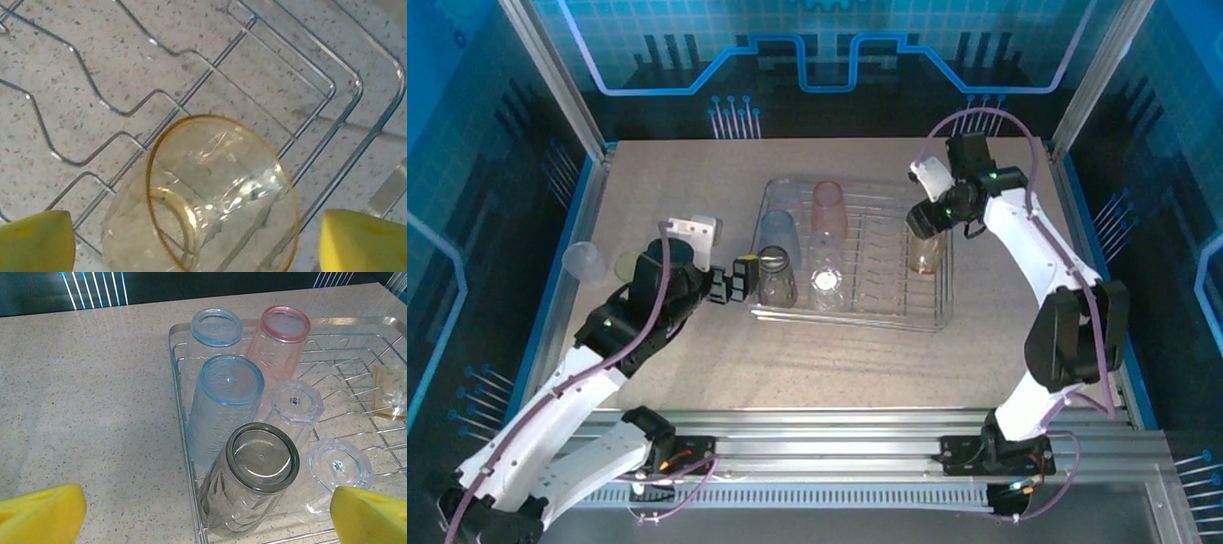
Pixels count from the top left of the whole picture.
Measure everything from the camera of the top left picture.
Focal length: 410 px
In the gripper's forward direction, the gap from the tips to the amber cup at (210, 221) measures 11.3 centimetres.
Taken left-right from the claw, the amber cup at (210, 221) is located 1.0 centimetres to the right.
